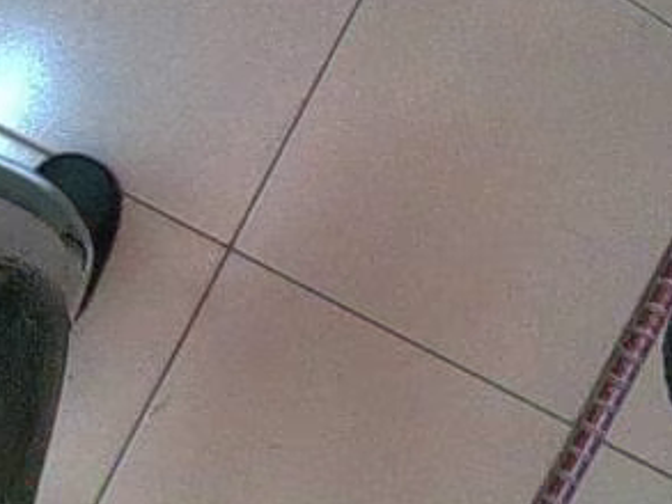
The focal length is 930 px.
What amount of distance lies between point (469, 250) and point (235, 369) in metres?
0.191

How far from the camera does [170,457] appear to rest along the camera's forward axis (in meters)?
0.668

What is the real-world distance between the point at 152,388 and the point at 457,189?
26.3 cm

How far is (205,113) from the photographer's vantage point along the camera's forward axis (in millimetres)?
627

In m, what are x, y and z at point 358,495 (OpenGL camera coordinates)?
(0.017, -0.185, -0.703)

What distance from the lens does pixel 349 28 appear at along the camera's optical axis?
64.1 cm

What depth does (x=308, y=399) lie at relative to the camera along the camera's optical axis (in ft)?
2.245

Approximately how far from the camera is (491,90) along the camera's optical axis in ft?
2.192

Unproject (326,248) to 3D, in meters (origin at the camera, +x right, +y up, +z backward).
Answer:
(-0.007, 0.003, -0.656)

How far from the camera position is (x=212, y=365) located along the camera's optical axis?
665mm

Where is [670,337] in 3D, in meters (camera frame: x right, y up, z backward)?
(0.037, -0.009, -0.103)

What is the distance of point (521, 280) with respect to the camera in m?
0.693

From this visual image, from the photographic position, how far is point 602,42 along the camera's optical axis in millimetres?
678

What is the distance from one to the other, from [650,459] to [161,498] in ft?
1.270

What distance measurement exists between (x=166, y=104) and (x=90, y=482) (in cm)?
27.7

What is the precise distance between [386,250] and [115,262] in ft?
0.629

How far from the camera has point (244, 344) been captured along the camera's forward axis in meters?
0.667

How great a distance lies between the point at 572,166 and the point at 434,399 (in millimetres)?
202
